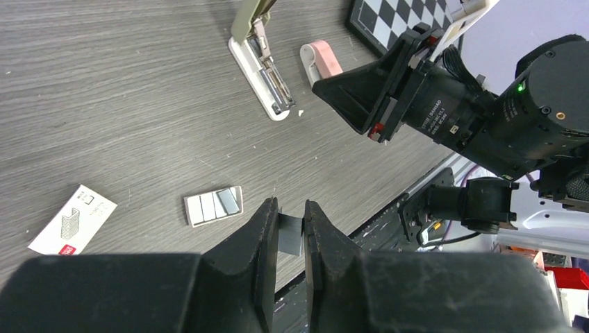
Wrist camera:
[INFO] viewer distance to the spot at (432, 272) (millimetres): 32
[INFO] Euclidean the spot at (128, 21)–the spot at (432, 272) (millimetres): 317
[INFO] measured distance the spot at (210, 51) to the spot at (67, 168) (millimetres): 171
[INFO] range to the spot at (210, 51) (millimetres): 312
[INFO] Euclidean distance the spot at (164, 68) to the spot at (502, 80) (millimetres): 709
[INFO] the spot at (198, 92) depth (millimetres): 303
